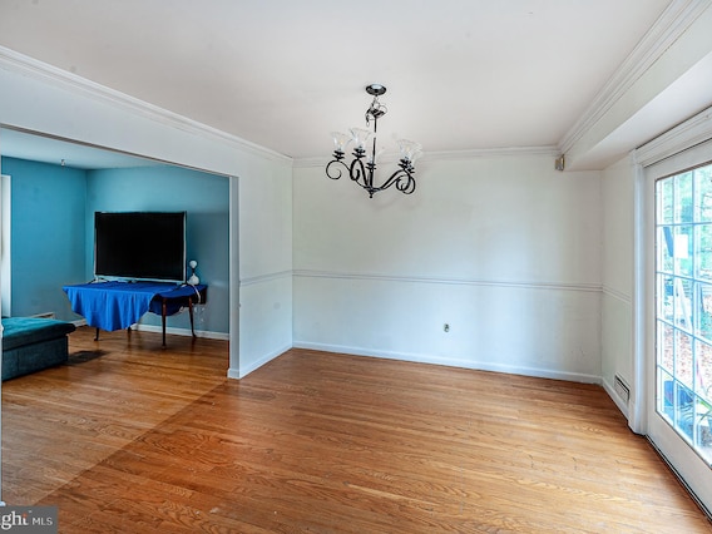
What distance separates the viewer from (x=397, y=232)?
14.3 ft

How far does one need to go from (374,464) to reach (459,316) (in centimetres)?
217

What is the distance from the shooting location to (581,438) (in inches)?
106

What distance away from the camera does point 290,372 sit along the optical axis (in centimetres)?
403

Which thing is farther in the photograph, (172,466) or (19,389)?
(19,389)

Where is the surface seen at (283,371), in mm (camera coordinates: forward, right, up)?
(4074, -772, -1133)

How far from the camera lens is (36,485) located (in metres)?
2.23

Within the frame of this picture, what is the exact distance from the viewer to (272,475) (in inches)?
90.9

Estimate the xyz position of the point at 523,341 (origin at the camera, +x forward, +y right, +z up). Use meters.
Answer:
(3.93, 1.80, -0.80)

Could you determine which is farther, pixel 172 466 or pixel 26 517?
pixel 172 466

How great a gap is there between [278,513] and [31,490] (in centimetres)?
143

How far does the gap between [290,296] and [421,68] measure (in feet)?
11.1

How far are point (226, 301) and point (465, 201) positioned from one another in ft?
11.6

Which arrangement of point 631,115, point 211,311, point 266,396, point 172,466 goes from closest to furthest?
point 631,115
point 172,466
point 266,396
point 211,311

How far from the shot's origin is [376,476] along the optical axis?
7.49 feet

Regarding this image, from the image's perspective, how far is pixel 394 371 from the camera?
4055mm

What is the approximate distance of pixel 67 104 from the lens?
89.4 inches

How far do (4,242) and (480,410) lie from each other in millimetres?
6274

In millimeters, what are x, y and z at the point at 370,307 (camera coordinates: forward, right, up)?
(4539, 184, -497)

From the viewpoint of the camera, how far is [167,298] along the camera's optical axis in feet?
15.7

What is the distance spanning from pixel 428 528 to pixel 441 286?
2.66 m

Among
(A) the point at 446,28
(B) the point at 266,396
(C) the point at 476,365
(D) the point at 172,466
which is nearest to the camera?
(A) the point at 446,28

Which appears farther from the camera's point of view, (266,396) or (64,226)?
(64,226)
